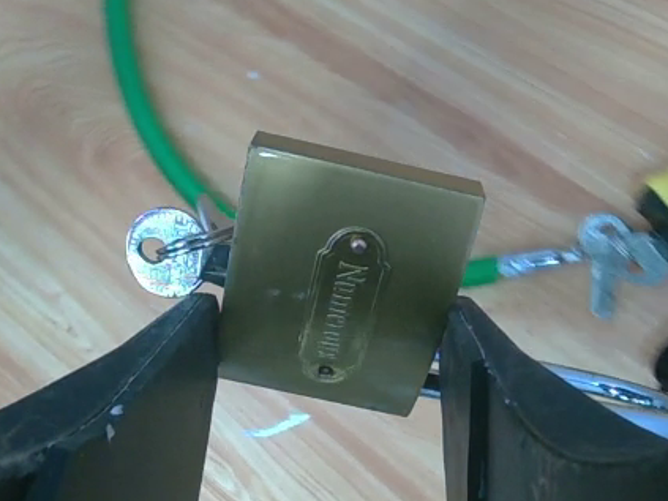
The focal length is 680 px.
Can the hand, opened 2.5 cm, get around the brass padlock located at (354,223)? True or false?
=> False
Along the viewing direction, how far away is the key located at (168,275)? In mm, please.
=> About 145 mm
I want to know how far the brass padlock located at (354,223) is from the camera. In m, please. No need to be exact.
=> About 0.13 m
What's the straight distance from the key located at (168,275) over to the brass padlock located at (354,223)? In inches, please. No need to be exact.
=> About 2 in
